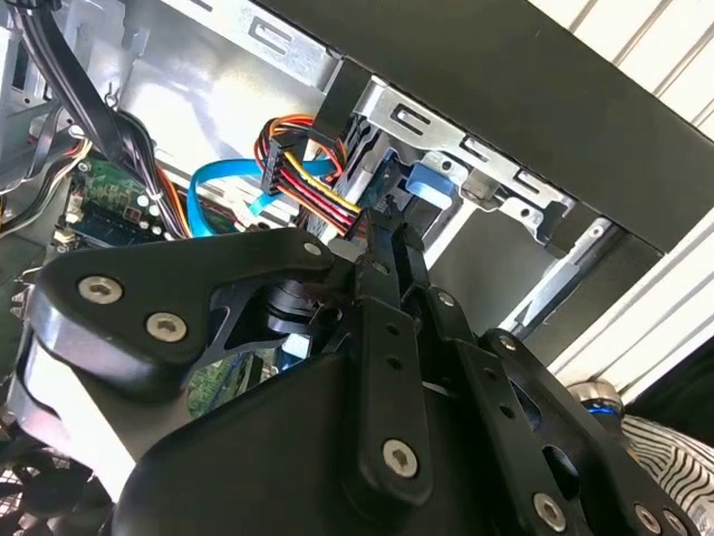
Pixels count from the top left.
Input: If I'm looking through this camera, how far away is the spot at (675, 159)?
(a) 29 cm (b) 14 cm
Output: b
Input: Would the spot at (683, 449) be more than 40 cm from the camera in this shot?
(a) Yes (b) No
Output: a
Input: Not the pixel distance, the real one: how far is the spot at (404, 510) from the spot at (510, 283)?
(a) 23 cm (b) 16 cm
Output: b
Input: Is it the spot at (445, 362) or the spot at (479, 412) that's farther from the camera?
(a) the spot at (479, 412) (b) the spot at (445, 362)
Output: b
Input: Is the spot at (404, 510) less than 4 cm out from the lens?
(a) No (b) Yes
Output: a
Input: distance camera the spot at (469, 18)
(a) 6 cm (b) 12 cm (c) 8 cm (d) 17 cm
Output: b
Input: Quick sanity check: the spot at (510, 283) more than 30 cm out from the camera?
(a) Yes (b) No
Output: b
